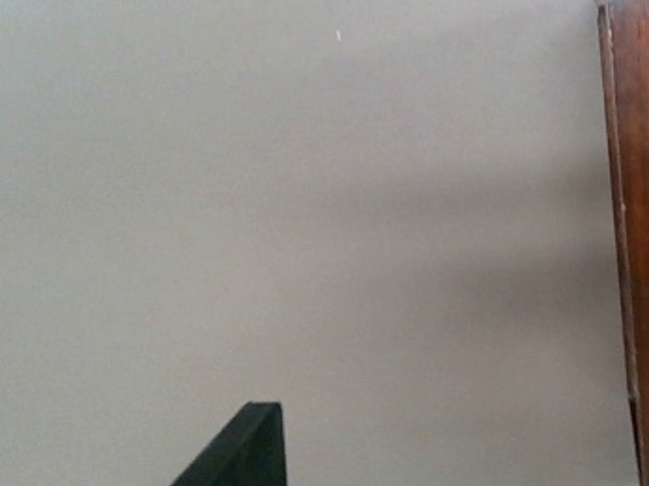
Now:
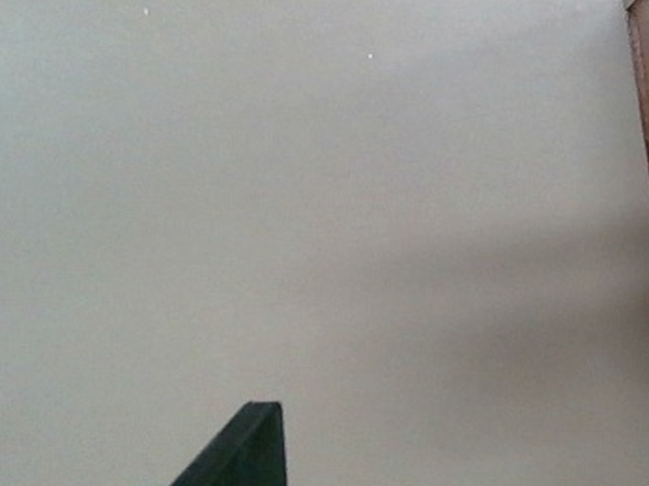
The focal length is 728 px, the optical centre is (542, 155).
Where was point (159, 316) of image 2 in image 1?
[121, 278]
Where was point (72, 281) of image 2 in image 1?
[34, 238]
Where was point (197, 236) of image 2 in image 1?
[160, 202]
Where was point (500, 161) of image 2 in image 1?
[463, 149]
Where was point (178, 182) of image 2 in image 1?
[142, 148]
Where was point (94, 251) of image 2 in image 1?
[57, 210]
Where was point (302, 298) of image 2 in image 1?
[262, 269]
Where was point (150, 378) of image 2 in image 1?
[110, 337]
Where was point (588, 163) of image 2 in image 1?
[550, 156]
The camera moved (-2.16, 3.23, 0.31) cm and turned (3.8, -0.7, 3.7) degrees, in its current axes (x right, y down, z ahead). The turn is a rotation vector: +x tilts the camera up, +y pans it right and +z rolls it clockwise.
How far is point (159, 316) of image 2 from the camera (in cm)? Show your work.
Same point in image 1: (121, 278)
Lens distortion: small
Without the rotation = (121, 278) rotated by (-3.8, 0.7, -3.7) degrees = (137, 354)
Disparity in y = 354 - 316 = 38 px
Pixels from centre = 354 - 155 = 199 px
Depth = (focal length * move down - pixels from centre * move ahead) / disparity = (728 * 3.23 - 199 * 0.31) / 38 = (2351.44 - 61.69) / 38 = 2289.75 / 38 = 60.3 cm
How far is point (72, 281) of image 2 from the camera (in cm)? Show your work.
Same point in image 1: (34, 238)
Lens distortion: too large to triangulate
Estimated depth ~ 60.2 cm
